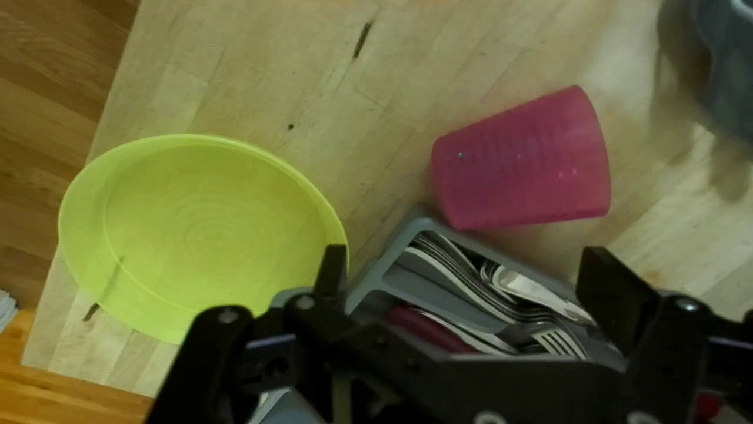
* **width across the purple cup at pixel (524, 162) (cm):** 6.0
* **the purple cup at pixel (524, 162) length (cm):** 8.6
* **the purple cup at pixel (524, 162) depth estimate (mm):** 198
